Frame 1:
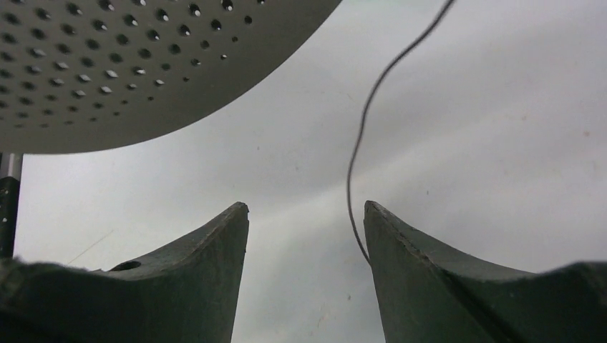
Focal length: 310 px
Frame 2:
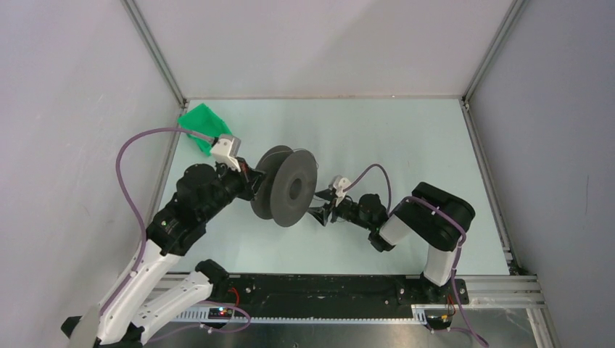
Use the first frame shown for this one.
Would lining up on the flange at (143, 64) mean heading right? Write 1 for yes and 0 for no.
0

